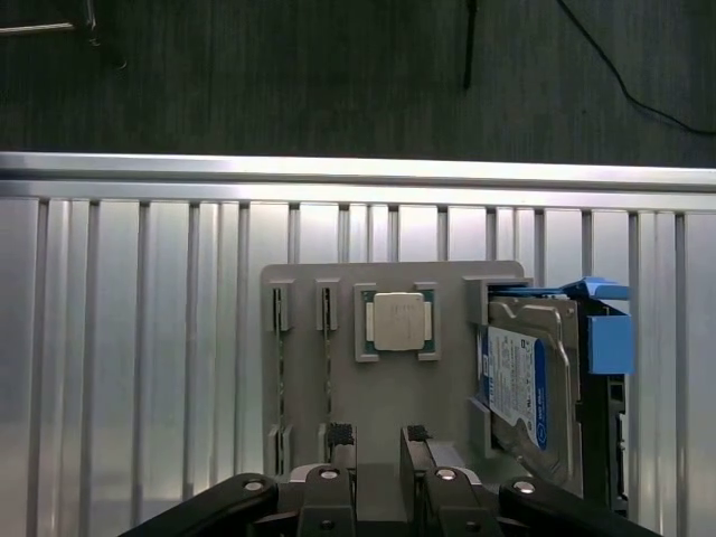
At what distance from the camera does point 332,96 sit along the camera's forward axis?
3.985 feet

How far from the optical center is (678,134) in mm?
1267

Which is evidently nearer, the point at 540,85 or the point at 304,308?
the point at 304,308

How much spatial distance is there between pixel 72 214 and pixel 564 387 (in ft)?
1.211

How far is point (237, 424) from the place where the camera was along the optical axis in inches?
13.63

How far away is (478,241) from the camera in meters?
0.357

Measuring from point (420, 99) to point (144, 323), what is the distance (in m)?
1.083

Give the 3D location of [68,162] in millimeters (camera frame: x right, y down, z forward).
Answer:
(-231, -89, 349)

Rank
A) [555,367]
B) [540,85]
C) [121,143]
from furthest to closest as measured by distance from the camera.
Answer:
[540,85] > [121,143] > [555,367]

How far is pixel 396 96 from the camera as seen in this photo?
4.018ft

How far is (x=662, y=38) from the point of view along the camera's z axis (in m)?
1.287

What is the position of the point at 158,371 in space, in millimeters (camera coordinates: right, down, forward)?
(-157, 78, 347)

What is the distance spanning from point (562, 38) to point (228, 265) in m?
1.334

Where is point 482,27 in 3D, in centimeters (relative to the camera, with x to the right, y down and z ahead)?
(36.0, -70.7, 125.3)

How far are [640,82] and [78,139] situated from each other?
1591 millimetres

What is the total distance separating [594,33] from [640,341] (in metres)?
1.275

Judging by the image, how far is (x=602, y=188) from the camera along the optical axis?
367 mm

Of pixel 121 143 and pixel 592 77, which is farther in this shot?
pixel 592 77

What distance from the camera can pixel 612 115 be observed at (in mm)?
1259

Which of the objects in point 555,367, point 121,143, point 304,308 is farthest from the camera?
point 121,143

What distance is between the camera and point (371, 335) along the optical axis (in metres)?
0.331

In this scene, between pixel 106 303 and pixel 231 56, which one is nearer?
pixel 106 303

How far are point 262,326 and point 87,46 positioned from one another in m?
1.262
